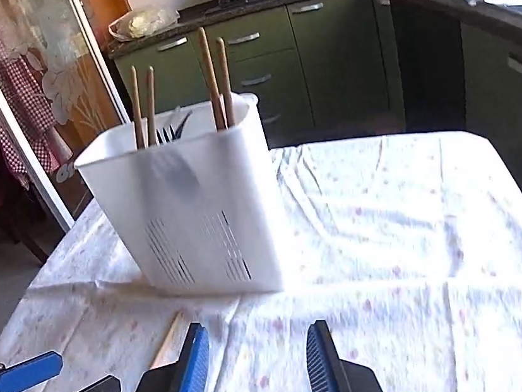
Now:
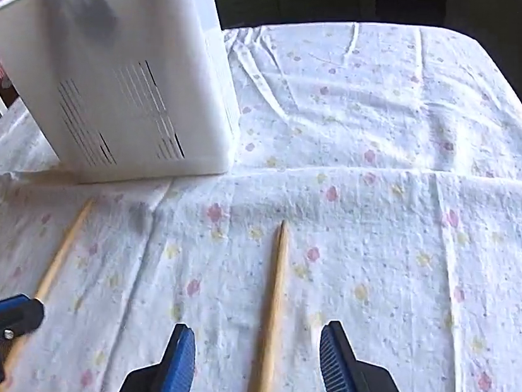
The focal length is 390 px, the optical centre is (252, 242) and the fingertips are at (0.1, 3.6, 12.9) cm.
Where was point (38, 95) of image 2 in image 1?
[128, 227]
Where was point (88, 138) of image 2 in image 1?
[172, 263]
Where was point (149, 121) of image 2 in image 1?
[223, 253]
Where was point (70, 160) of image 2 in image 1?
[154, 278]
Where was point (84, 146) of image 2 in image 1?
[168, 268]
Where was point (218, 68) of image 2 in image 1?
[275, 210]
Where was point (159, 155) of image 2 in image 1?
[230, 278]
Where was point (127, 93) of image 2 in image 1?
[206, 233]
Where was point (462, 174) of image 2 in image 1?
[470, 278]
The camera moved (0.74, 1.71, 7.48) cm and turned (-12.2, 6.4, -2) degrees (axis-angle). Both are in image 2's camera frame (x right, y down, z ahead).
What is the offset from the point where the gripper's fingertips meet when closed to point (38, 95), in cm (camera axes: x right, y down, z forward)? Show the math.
Match in image 1: (128, 227)
Lens distortion: too large to triangulate
Estimated depth ≈ 21.8 cm
Right of the camera ≈ -14.3 cm
Down from the camera ≈ -9.8 cm
From the fingertips = (right, down, depth) − fingertips = (-14.3, -9.8, 21.8) − (0.1, 3.6, 12.9) = (-14.4, -13.4, 8.9) cm
Between the fingers? no
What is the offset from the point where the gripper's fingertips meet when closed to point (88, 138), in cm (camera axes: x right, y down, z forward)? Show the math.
Match in image 1: (172, 263)
Lens distortion: too large to triangulate
Estimated depth ≈ 24.7 cm
Right of the camera ≈ -11.4 cm
Down from the camera ≈ -7.2 cm
From the fingertips = (right, down, depth) − fingertips = (-11.4, -7.2, 24.7) − (0.1, 3.6, 12.9) = (-11.5, -10.8, 11.8) cm
Between the fingers? no
